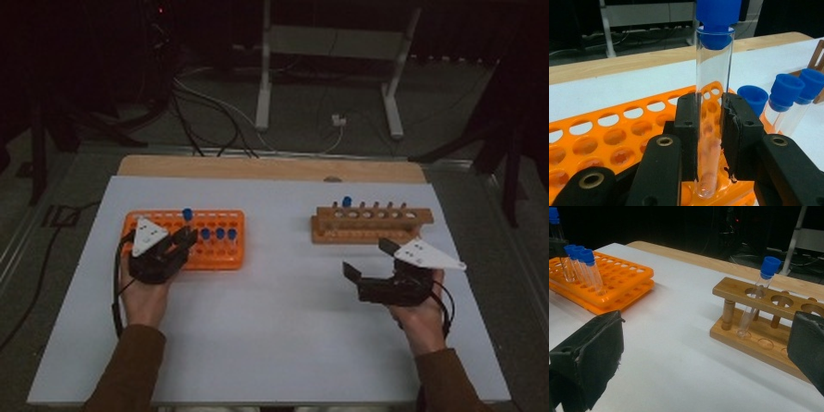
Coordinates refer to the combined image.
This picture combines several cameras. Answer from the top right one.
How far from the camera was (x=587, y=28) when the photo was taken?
1907 millimetres

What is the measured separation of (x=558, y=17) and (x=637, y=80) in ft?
4.762

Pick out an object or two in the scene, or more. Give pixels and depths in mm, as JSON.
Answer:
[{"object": "blue-capped test tube", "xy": [712, 107], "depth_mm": 76}]

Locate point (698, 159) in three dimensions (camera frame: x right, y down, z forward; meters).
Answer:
(0.006, 0.026, 0.093)

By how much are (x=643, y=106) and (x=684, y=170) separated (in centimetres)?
11.8

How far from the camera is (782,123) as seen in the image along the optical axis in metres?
0.143

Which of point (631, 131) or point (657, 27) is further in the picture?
point (657, 27)

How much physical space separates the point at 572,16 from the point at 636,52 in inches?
21.42

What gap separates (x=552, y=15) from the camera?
1402 millimetres

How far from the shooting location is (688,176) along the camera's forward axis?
8.9 centimetres

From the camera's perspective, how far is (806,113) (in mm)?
279

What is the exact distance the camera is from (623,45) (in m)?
1.832

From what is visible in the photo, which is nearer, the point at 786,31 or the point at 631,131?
the point at 631,131

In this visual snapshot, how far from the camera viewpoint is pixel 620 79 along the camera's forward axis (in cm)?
31.3

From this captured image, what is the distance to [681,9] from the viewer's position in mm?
1691

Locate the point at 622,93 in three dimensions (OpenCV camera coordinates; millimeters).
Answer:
(-90, -13, 286)

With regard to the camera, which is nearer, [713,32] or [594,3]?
[713,32]

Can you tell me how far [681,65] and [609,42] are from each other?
138.8 cm
